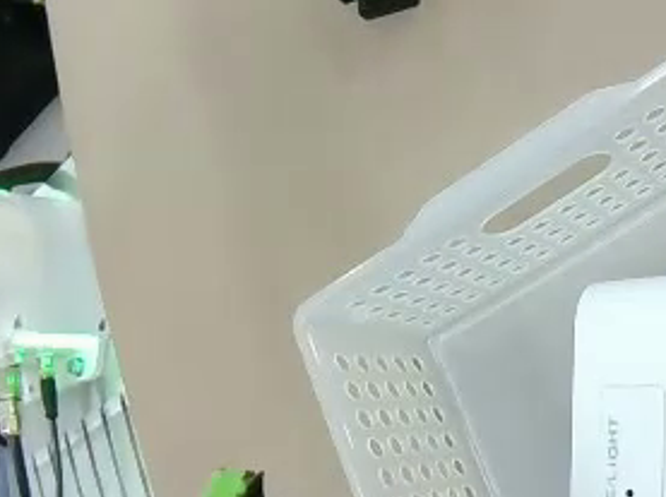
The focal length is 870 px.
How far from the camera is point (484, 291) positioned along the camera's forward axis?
31.0cm

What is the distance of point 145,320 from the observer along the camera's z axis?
403 millimetres

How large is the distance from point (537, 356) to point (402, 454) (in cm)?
6.1

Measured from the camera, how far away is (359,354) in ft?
1.01

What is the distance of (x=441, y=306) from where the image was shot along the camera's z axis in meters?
0.32

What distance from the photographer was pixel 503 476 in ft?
1.02

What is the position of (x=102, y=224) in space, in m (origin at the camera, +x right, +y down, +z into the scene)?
(-0.115, -0.011, 0.424)

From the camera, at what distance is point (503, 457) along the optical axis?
0.31 metres

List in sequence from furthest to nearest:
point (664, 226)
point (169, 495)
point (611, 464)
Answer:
point (169, 495)
point (664, 226)
point (611, 464)

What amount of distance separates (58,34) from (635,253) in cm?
33.0

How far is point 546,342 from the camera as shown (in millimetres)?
307

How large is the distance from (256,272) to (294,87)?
0.08m

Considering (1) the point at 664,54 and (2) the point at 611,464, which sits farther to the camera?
(1) the point at 664,54

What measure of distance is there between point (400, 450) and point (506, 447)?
4.2 cm

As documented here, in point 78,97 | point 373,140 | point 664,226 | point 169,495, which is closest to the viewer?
point 664,226

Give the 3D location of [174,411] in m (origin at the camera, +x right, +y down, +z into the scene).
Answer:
(-0.073, 0.074, 0.390)

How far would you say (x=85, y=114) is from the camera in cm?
43.9

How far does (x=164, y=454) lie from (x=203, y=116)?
156 mm

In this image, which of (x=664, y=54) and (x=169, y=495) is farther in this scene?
(x=169, y=495)

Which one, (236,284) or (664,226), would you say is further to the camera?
(236,284)

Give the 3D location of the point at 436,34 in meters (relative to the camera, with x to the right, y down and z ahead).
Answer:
(0.040, -0.085, 0.336)

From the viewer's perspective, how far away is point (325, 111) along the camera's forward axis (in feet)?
1.18

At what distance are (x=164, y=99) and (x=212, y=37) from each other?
0.04 meters
